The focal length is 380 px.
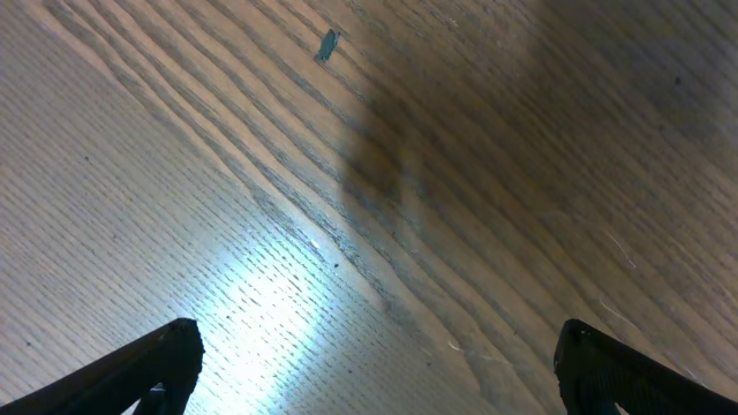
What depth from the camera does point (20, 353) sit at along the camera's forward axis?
191 mm

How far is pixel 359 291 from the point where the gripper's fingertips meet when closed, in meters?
0.08

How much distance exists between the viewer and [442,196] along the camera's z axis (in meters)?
0.17

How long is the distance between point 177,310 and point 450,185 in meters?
0.15

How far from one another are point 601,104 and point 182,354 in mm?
182

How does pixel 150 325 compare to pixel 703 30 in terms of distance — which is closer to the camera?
pixel 703 30

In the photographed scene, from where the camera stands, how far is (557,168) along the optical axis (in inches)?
6.56

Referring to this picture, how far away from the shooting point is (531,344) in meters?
0.18

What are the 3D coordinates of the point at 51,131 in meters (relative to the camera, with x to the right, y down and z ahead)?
(-0.151, -0.036, 0.175)

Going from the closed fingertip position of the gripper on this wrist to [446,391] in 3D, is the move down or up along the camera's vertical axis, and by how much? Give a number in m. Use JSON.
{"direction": "down", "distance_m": 0.056}

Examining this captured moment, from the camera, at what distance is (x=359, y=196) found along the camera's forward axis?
172 millimetres

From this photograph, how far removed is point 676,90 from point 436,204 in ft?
0.37

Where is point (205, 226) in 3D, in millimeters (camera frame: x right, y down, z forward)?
(-79, 9, 177)

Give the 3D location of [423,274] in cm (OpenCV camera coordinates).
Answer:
(2.5, 3.1, 17.6)

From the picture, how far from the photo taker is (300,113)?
0.17 metres

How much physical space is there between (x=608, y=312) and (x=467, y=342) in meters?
0.07

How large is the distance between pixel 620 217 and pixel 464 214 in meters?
0.07

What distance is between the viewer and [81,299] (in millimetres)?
185

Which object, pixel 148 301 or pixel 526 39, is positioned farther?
pixel 148 301

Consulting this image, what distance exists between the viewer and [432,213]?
17.2 centimetres

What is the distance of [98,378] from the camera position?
6.6 centimetres

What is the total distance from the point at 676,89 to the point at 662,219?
5.7 centimetres

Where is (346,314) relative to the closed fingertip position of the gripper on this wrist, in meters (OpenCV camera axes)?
(-0.011, 0.017, 0.085)

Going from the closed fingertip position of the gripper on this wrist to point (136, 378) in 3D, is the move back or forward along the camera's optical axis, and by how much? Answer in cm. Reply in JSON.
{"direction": "back", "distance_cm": 2.1}
